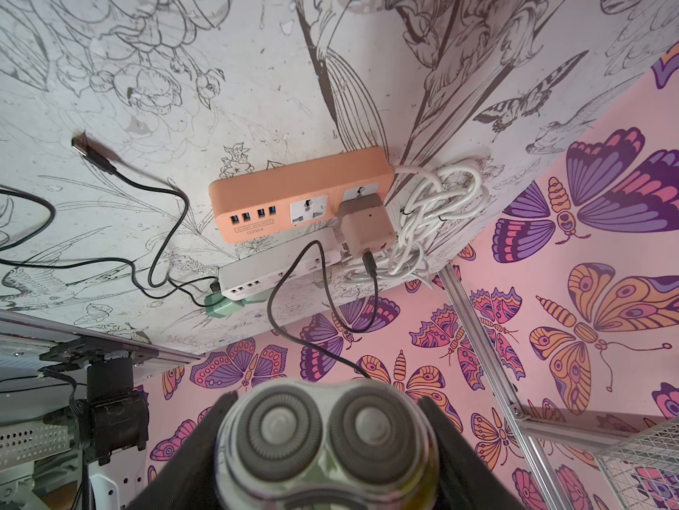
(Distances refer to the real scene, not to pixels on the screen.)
Calculate the distance from point 386,228 to point 426,331.
That's roughly 25.0 inches.
Looking at this photo, what's the depth of point 91,28?
Approximately 4.8 inches.
Tell me how much more distant point 426,331 is than point 186,275.
Roughly 18.5 inches.
distance camera point 512,360
Looks like 28.3 inches.
Does point 562,205 appear closer to the camera than point 475,154 in this picture? (yes/no)
No.
Estimate the distance between the camera and point 386,228.
I'd estimate 10.1 inches.
how far point 512,360 from point 186,275
~29.4 inches
